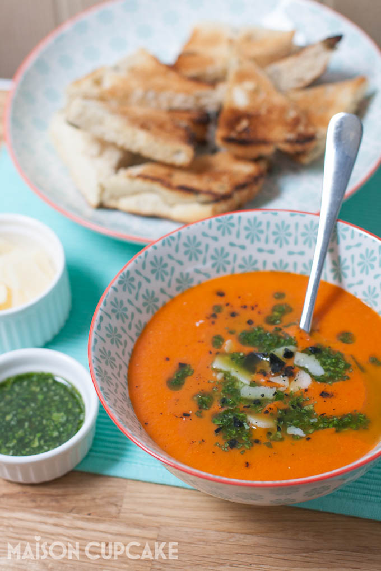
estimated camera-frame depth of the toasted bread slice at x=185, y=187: 553 mm
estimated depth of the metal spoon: 451 mm
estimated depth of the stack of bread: 609 mm
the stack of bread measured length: 207 mm
